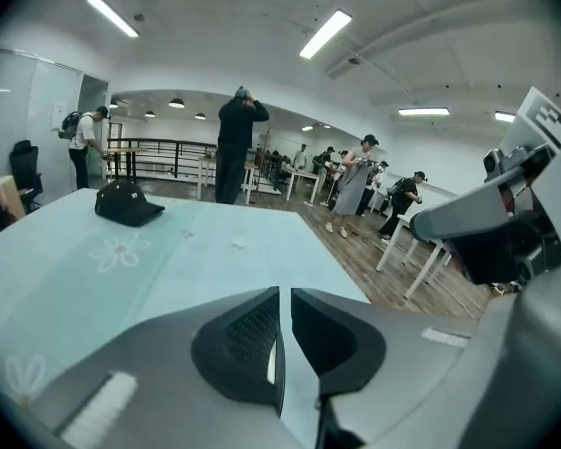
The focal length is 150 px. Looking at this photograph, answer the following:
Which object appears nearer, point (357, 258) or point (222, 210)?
point (222, 210)

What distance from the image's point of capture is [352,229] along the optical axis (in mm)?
2872

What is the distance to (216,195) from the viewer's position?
2.131 metres

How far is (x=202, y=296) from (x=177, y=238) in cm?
21.6

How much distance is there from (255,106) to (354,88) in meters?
3.703

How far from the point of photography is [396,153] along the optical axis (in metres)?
4.014

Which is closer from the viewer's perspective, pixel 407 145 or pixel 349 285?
pixel 349 285

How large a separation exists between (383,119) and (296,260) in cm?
573.1

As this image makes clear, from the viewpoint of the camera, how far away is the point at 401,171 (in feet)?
12.998

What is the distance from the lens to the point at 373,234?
2.894 metres

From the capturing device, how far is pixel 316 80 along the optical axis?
9.130 ft

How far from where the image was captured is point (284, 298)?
0.313 metres

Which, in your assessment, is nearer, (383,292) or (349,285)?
(349,285)

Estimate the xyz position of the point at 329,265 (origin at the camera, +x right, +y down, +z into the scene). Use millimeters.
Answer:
(152, 129, 451)

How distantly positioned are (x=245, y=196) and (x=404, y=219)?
291.2 cm

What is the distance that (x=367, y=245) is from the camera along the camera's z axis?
93.58 inches

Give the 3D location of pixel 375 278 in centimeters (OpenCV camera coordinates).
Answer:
(116.4, 68.2, 163.0)
